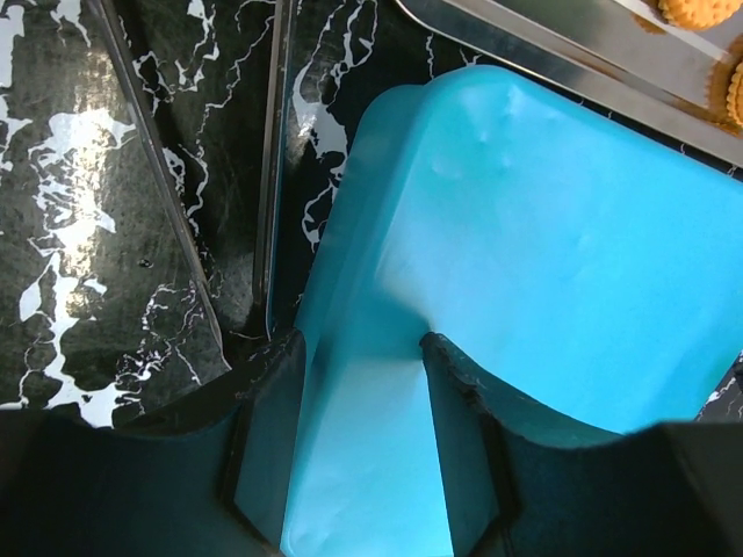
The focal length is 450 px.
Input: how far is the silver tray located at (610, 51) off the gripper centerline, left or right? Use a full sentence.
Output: To line the gripper up with the silver tray located at (610, 51), it needs to move 106 mm right.
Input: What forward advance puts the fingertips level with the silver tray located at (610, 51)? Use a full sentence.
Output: The approach depth from the fingertips to the silver tray located at (610, 51) is about 125 mm.
